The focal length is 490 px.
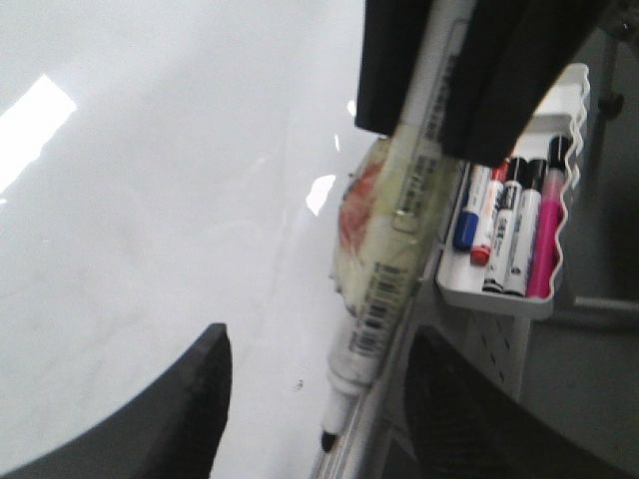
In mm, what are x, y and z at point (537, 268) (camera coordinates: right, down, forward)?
(166, 37, 377)

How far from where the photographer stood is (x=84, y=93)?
21.5 cm

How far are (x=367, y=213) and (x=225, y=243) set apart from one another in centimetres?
11.4

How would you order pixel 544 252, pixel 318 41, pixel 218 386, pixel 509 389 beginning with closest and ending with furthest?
pixel 218 386 → pixel 318 41 → pixel 544 252 → pixel 509 389

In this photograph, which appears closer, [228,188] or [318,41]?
[228,188]

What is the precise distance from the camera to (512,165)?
45.5 centimetres

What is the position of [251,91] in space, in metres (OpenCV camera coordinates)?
(-0.035, -0.065, 0.250)

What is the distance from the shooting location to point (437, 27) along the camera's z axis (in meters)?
0.09

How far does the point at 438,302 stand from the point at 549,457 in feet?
1.16

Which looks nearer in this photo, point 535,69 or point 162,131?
point 535,69

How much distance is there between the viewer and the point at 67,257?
184 millimetres

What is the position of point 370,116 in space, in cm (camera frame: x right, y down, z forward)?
(1.1, -2.2, 10.4)

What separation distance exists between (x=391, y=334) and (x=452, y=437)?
32mm

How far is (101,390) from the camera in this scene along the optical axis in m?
0.17

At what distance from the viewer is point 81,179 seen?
0.20 metres

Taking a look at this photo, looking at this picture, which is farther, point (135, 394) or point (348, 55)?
point (348, 55)

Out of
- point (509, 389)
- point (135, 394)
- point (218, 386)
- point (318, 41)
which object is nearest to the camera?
point (218, 386)

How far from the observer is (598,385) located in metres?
0.97

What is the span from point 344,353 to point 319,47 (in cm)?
21.0

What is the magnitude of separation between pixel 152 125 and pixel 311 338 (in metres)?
0.12

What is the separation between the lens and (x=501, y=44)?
0.277 ft

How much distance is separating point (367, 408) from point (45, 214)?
14.7cm

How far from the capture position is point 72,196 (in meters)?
0.19
